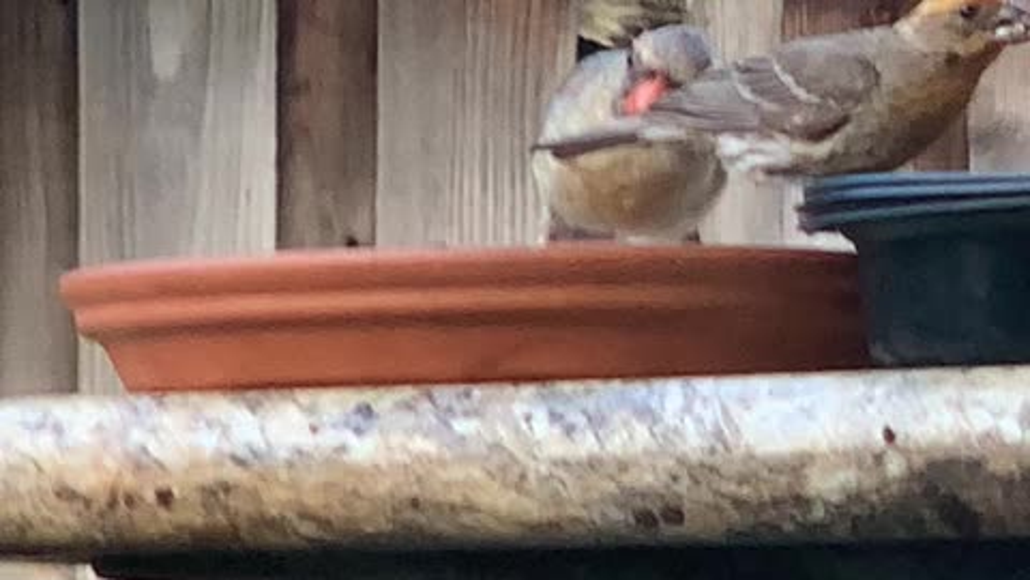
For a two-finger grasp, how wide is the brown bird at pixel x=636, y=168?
approximately 2.2 inches
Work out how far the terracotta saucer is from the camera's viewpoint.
approximately 35.1 inches
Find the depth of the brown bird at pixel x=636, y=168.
approximately 41.6 inches
